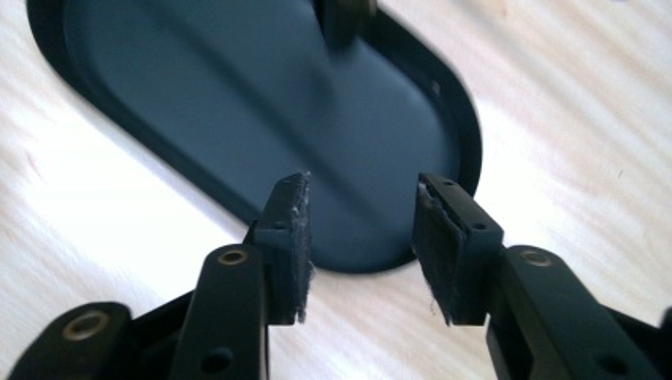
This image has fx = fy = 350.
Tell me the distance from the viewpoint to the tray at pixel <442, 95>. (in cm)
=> about 23.3 cm
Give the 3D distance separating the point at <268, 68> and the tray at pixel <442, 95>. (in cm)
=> about 11.9 cm
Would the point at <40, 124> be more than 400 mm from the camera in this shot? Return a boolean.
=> false
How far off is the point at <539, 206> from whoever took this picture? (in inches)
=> about 9.6 in
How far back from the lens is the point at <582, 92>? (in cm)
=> about 25.1 cm
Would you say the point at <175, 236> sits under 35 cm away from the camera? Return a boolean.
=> true
